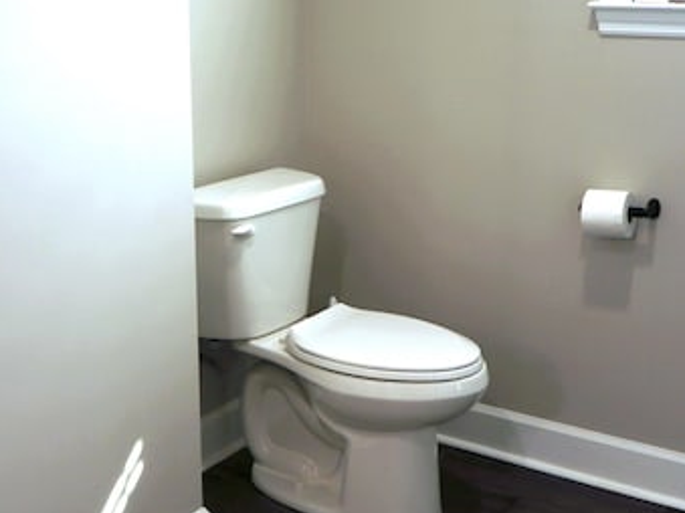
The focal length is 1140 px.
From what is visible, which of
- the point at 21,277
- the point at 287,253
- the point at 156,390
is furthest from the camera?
the point at 287,253

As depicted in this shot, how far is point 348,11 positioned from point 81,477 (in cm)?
149

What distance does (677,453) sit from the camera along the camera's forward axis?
9.34 ft

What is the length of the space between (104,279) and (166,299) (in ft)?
0.68

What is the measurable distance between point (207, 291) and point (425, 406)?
1.91 feet

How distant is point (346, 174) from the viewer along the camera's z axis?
10.4ft

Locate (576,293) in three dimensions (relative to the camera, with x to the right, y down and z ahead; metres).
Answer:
(0.59, 0.09, 2.89)

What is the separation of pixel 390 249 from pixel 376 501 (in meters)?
0.76

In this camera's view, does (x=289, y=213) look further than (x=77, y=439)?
Yes

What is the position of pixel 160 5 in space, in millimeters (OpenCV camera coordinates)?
(-350, -484, 2160)

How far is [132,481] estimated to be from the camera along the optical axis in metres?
2.31

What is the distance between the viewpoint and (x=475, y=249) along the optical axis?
3.02m

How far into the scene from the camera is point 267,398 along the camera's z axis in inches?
114

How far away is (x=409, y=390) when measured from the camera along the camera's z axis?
2513 millimetres

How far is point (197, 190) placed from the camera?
2.70m

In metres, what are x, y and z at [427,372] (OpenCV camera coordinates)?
(0.18, 0.25, 2.51)

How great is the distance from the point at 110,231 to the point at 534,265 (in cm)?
123

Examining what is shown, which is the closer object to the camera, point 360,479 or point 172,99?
point 172,99

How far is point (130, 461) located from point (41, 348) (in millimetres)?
380

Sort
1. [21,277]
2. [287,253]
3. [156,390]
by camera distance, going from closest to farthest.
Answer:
[21,277]
[156,390]
[287,253]

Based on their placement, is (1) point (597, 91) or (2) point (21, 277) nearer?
(2) point (21, 277)

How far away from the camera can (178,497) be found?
97.0 inches

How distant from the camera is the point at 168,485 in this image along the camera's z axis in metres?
2.42
